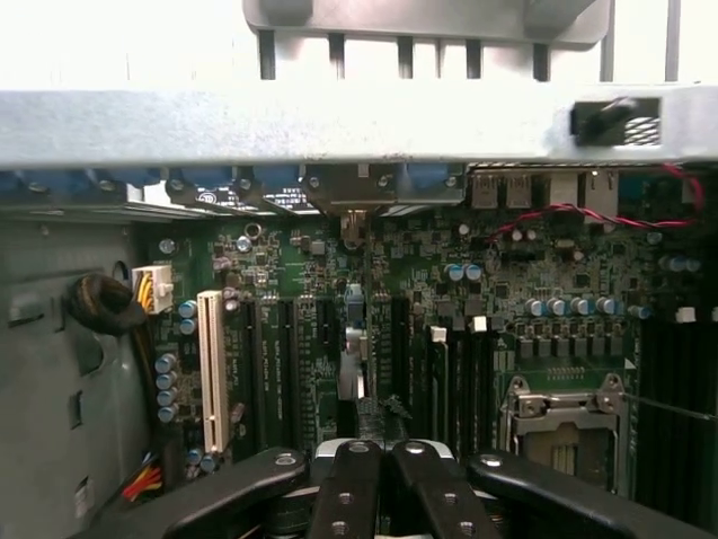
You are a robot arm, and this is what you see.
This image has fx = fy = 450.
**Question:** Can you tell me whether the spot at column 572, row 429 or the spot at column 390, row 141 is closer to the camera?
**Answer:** The spot at column 390, row 141.

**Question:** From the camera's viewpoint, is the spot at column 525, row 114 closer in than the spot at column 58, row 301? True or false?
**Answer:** True.

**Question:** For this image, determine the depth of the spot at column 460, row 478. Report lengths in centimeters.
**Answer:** 9.1 cm.

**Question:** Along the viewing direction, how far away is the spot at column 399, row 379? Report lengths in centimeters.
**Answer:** 24.6 cm.

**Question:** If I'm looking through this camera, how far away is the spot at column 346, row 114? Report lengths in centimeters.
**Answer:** 9.1 cm.

